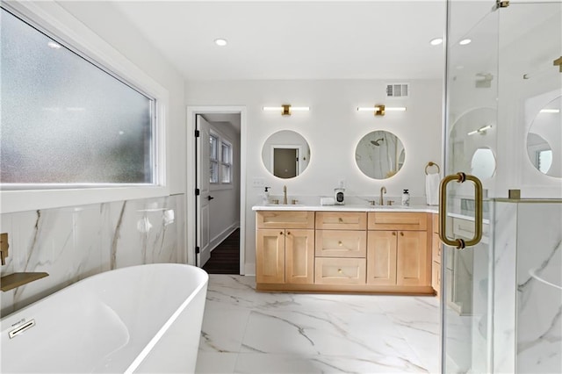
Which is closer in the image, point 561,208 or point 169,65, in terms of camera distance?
point 561,208

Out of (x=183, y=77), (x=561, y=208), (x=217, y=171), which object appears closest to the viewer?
(x=561, y=208)

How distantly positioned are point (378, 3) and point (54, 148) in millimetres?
2279

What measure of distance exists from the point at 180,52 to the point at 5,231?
80.7 inches

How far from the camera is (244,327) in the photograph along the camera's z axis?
2.04m

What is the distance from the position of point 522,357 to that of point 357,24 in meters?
2.21

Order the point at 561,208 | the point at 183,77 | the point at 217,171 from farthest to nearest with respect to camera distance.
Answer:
the point at 217,171
the point at 183,77
the point at 561,208

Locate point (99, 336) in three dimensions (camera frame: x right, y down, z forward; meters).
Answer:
(-1.01, 0.83, 1.43)

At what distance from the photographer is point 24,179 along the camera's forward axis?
51.9 inches

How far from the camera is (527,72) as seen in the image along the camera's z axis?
3.37 feet

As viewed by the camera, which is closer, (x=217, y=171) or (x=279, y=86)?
(x=279, y=86)

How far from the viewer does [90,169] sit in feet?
5.85

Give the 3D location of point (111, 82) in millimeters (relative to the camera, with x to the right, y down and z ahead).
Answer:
(-1303, -798, 1979)

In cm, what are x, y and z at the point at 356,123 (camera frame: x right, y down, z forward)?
(91, -77, 314)

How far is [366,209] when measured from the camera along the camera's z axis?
8.68 feet

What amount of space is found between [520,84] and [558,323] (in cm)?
95

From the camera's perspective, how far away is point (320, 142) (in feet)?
10.4

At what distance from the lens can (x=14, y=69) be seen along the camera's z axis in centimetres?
127

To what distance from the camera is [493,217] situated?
0.96m

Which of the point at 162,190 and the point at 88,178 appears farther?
the point at 162,190

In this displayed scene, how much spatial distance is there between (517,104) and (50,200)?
220cm

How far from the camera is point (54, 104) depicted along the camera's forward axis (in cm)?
149

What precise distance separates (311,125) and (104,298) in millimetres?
2583
